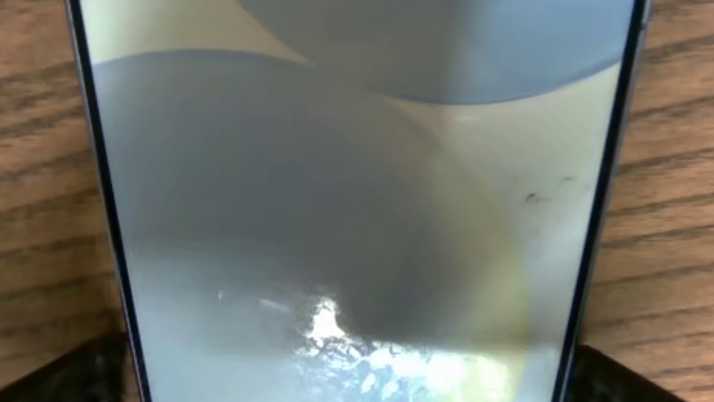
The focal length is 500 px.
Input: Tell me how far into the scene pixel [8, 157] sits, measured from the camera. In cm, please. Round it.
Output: About 8 cm.
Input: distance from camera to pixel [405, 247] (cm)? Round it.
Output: About 8 cm.
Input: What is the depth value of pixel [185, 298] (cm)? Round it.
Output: About 8 cm.
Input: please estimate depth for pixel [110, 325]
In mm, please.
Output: About 92 mm.
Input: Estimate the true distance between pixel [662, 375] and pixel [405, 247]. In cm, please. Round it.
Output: About 6 cm.
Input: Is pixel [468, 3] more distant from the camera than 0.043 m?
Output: Yes.
